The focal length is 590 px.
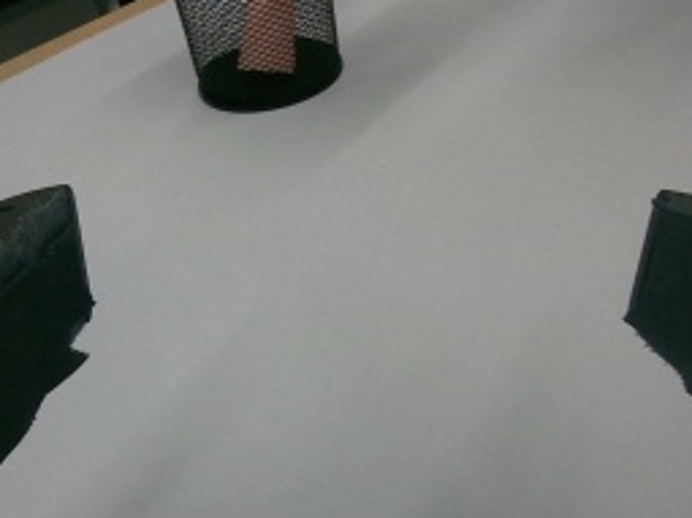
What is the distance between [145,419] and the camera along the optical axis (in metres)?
0.172

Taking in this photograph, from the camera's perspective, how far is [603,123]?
25.8cm

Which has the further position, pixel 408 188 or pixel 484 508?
pixel 408 188

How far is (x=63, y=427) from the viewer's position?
17.3cm

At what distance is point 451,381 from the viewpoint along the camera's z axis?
0.556ft

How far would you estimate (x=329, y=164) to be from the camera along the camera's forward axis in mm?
260

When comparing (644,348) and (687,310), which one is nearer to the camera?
(687,310)

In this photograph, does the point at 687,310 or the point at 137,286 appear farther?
the point at 137,286

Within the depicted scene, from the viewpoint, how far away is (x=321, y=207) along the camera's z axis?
238 millimetres

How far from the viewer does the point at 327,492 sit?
0.149 meters

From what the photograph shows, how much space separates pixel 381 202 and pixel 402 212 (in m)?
0.011

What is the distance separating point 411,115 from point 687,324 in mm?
217

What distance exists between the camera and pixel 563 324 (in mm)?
180

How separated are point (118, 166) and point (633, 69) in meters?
0.257

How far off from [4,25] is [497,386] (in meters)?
1.815

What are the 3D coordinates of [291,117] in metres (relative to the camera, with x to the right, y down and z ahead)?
(-0.028, -0.072, 0.297)

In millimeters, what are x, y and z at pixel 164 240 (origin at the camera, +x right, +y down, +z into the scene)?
(-74, -8, 236)

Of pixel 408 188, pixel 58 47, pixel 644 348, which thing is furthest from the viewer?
pixel 58 47

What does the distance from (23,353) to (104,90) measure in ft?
1.060

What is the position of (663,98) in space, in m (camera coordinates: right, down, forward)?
(0.142, -0.072, 0.267)

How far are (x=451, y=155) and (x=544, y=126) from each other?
0.149 ft

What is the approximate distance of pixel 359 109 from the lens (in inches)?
11.58

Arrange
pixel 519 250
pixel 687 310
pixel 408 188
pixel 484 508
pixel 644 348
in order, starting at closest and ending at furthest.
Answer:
1. pixel 687 310
2. pixel 484 508
3. pixel 644 348
4. pixel 519 250
5. pixel 408 188
